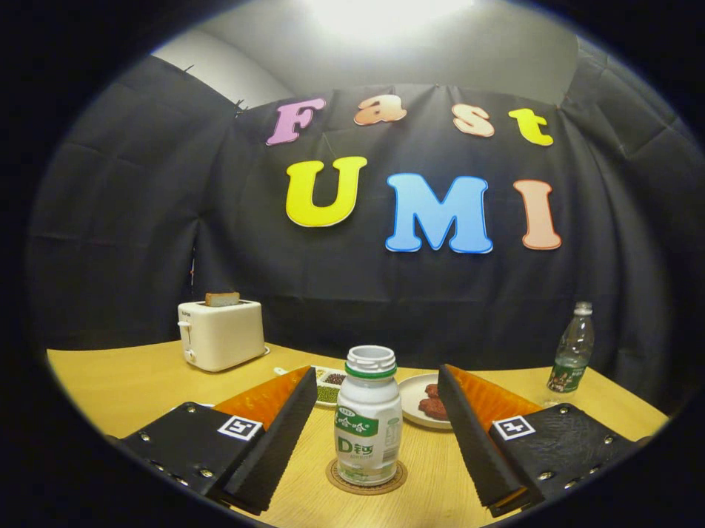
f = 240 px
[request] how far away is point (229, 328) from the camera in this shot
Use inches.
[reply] about 22.0 in
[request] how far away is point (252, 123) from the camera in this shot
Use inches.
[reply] about 48.3 in
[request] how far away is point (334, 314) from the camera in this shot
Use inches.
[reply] about 32.2 in
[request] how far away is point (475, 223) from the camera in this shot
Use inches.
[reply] about 28.0 in
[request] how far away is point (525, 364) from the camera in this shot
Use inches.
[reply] about 23.9 in
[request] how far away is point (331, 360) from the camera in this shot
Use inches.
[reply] about 23.3 in
